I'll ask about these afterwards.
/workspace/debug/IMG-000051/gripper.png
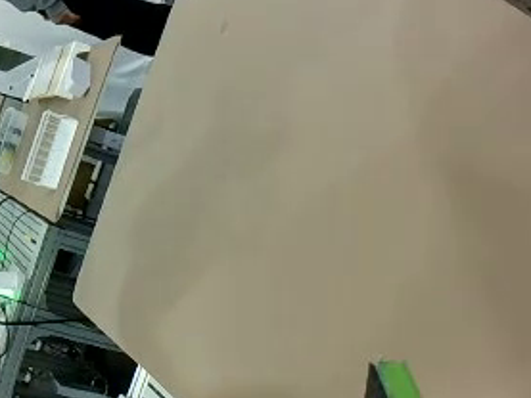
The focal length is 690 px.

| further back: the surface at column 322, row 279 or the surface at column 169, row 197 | the surface at column 169, row 197 |
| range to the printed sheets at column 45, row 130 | 234 cm |
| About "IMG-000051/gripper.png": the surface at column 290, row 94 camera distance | 80 cm |
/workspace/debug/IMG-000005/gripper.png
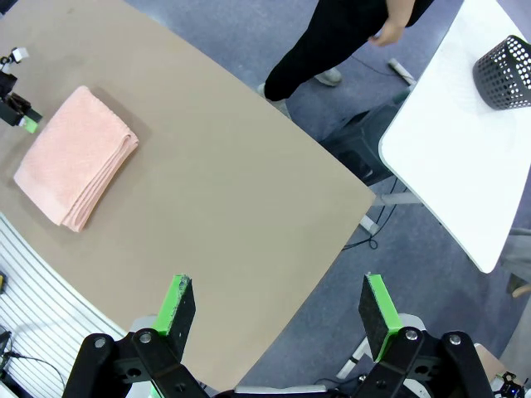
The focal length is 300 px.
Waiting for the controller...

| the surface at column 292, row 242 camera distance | 65 cm |
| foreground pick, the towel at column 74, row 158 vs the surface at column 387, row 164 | the towel at column 74, row 158 |
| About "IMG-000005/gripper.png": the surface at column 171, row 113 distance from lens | 61 cm |
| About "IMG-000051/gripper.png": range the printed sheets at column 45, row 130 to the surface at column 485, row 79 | 202 cm |
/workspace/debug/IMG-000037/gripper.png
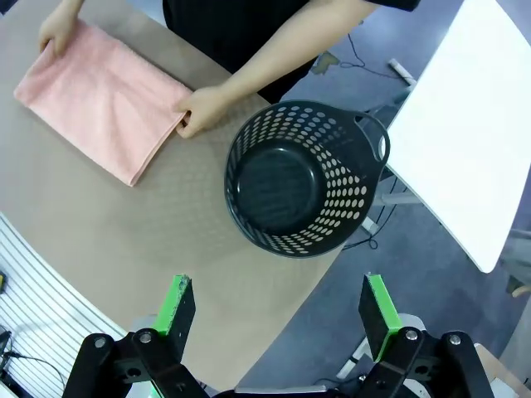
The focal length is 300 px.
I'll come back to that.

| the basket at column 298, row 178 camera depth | 65 cm |
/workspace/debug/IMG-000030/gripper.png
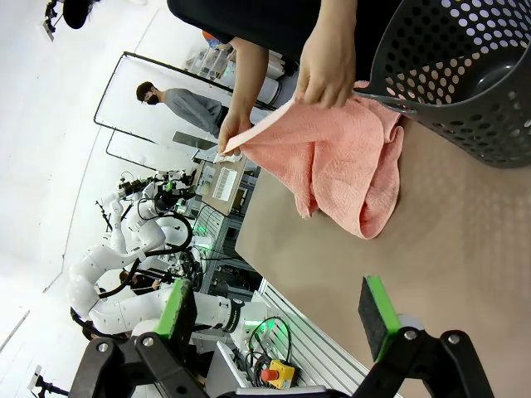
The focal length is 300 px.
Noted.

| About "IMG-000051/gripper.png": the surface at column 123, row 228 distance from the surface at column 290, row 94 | 42 cm |
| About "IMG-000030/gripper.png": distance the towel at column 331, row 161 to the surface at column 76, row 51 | 417 cm |
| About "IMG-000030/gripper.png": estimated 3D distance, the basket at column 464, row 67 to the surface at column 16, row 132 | 469 cm |
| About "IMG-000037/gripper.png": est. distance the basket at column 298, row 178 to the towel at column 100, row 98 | 47 cm |
